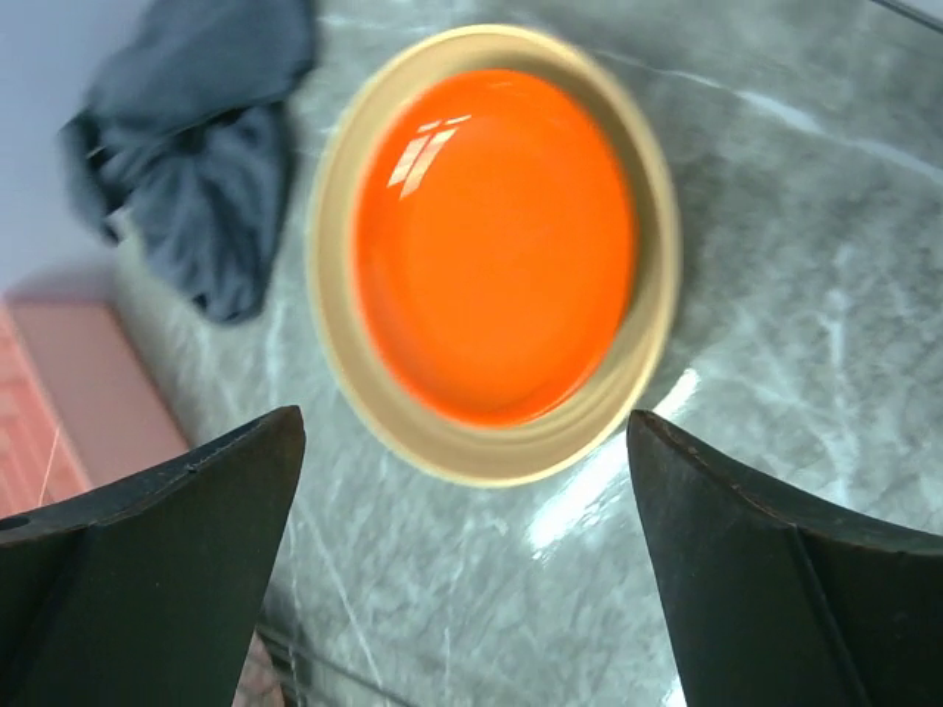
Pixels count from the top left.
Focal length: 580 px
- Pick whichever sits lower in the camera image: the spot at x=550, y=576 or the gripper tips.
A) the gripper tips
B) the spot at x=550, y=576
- B
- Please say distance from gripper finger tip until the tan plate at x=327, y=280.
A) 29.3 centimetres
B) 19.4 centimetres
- B
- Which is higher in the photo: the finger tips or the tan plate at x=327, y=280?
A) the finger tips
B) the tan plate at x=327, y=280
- B
